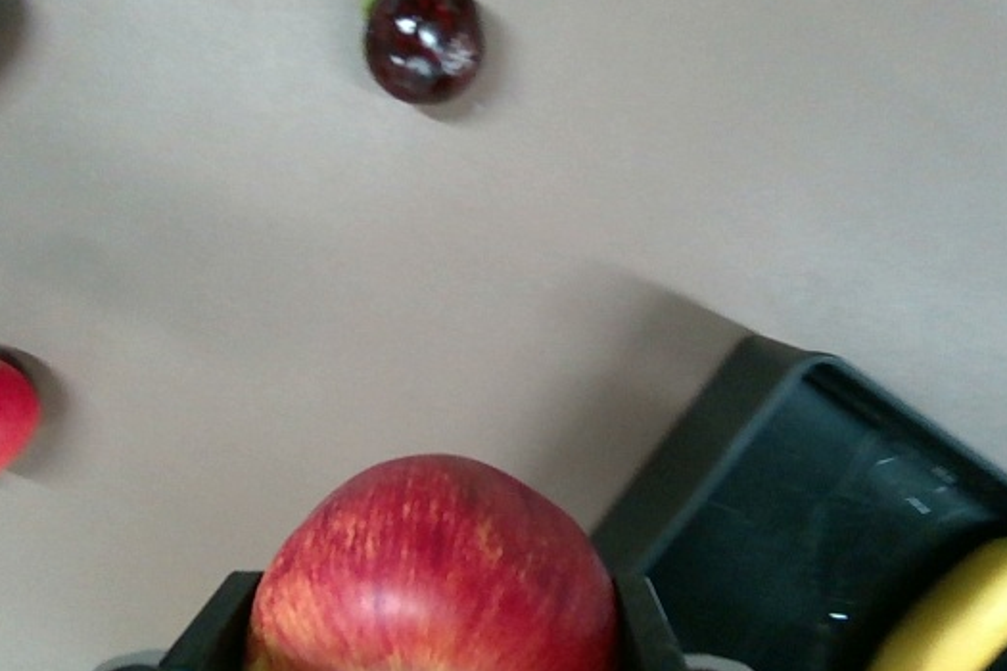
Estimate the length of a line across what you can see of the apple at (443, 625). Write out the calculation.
Actual size: about 6.6 cm
Endpoints: (250, 625), (618, 625)
Apparent size = 618 - 250 = 368 px
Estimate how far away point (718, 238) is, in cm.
39.8
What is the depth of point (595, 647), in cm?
12.9
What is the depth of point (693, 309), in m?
0.41
